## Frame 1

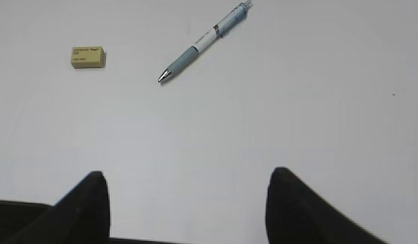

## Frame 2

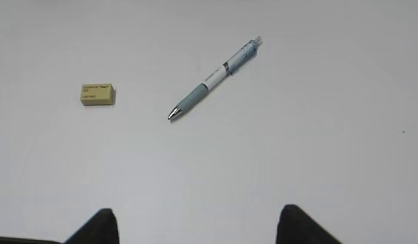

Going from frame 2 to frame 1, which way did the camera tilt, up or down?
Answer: down
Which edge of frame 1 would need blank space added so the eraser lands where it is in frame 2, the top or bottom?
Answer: top
